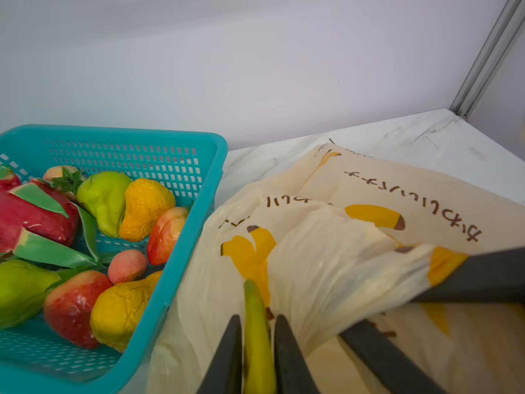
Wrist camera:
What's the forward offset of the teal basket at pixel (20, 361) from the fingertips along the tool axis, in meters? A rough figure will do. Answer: ~0.03 m
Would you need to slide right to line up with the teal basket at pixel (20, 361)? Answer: no
